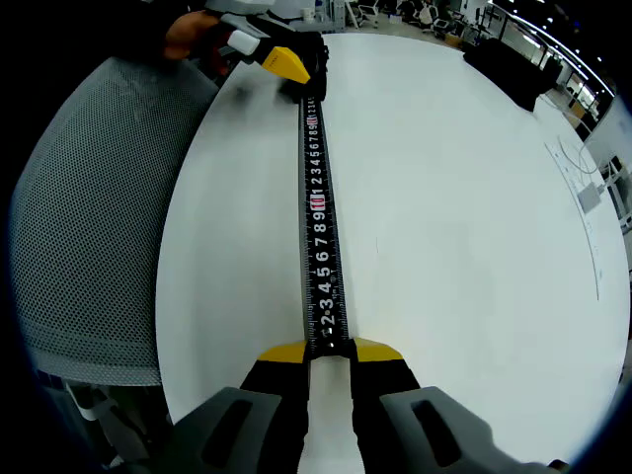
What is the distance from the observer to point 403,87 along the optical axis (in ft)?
0.711

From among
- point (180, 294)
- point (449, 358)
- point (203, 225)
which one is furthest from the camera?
point (203, 225)

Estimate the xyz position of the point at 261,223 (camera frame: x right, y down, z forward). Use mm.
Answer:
(-49, -14, 156)

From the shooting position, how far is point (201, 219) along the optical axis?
16.2cm

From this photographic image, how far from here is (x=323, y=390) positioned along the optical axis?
0.111 meters

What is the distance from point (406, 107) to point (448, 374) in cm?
27.0

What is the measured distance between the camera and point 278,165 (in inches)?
6.88

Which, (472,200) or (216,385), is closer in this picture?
(216,385)

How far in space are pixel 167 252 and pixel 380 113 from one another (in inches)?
10.24

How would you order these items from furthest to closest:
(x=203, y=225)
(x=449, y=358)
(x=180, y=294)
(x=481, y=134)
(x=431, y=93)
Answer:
(x=431, y=93)
(x=481, y=134)
(x=203, y=225)
(x=180, y=294)
(x=449, y=358)

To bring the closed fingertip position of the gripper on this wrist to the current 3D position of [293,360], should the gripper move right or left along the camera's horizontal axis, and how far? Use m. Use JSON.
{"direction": "left", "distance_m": 0.018}

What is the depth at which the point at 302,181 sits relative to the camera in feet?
0.518

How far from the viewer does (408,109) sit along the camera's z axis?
0.196m

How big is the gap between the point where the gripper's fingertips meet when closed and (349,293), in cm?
3.1

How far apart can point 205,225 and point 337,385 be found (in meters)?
0.161

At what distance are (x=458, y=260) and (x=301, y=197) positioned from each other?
12.9 cm

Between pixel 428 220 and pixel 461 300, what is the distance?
6.6cm

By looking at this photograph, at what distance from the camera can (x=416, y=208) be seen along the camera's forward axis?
0.496 feet

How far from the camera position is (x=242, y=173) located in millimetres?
176

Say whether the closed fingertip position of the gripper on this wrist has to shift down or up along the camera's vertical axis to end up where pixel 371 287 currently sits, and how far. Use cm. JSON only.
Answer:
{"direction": "up", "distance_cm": 3.2}

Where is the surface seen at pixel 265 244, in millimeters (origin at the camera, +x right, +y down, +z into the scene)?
(-44, 2, 150)

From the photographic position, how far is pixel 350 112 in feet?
0.644

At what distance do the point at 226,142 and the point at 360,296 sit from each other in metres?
0.207

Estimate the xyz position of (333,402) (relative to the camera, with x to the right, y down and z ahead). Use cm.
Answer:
(0.5, 10.5, 10.8)

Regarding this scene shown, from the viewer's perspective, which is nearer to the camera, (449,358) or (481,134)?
(449,358)

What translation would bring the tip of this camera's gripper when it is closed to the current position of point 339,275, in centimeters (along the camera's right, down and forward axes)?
(0.5, -4.1, 0.2)

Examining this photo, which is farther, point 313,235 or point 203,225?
point 203,225
